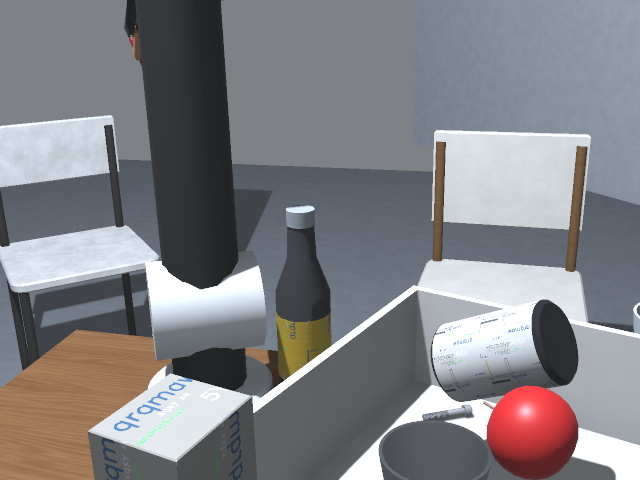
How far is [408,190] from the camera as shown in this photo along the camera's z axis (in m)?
4.693

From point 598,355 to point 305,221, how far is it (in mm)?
326

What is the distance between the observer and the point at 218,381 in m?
0.778

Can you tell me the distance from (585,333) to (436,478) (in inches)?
8.81

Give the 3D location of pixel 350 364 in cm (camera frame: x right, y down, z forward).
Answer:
(3.0, 12.4, 72.4)

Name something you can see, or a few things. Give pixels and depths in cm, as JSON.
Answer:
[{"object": "bolt", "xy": [449, 413], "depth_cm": 78.4}, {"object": "bottle", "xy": [301, 297], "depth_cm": 76.1}]

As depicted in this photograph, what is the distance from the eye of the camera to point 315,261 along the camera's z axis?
2.525 feet

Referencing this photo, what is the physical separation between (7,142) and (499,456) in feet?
7.007

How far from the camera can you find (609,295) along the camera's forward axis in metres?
3.041

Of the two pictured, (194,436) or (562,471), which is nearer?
(194,436)

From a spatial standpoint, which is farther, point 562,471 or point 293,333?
point 293,333

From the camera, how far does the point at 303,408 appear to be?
2.168 ft

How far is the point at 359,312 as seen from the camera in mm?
2936

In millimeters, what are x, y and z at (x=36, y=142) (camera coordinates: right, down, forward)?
(-923, -317, 2363)

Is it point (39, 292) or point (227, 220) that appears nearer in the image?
point (227, 220)

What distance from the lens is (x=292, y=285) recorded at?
0.763 meters

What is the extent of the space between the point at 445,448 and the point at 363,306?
2362 mm

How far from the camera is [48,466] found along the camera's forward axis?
2.395ft
